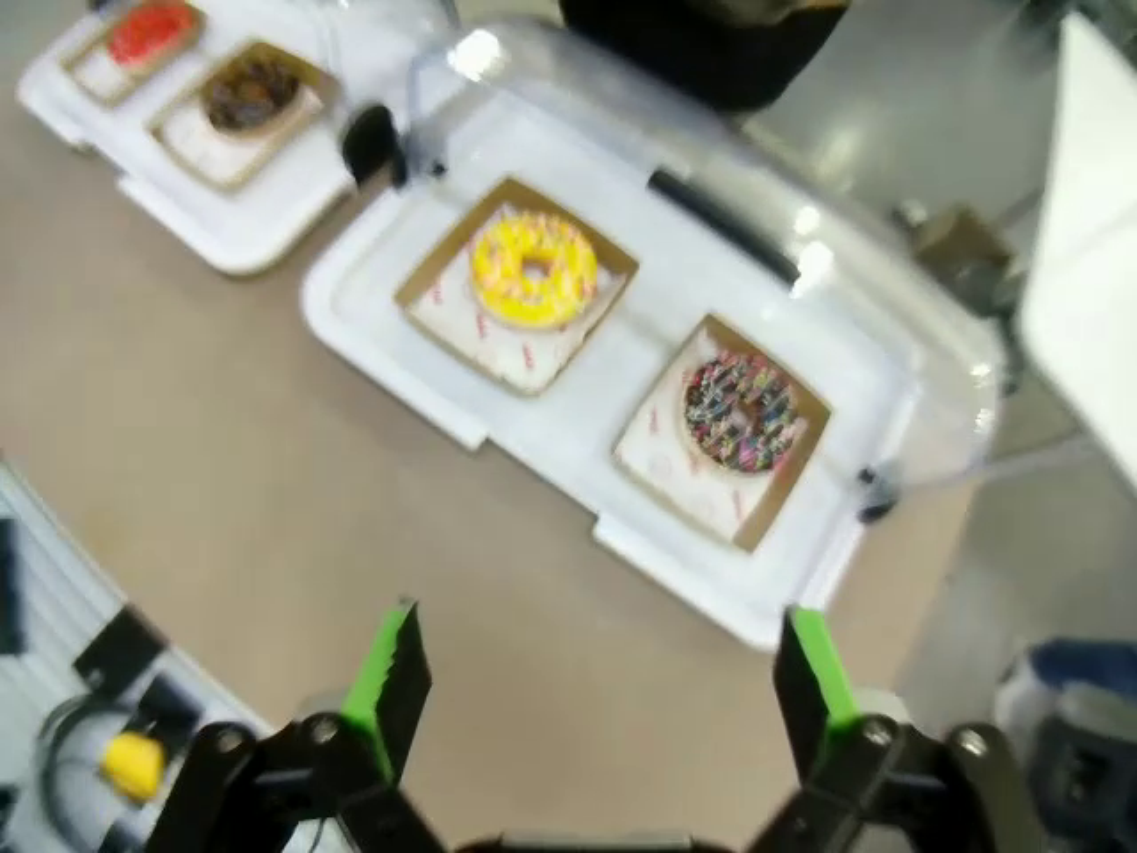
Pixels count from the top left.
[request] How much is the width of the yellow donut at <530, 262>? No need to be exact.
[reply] 9 centimeters
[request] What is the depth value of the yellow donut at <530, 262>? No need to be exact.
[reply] 47 centimeters
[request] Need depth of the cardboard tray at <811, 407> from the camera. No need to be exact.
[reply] 48 centimeters
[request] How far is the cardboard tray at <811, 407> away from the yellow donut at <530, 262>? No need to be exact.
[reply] 24 centimeters
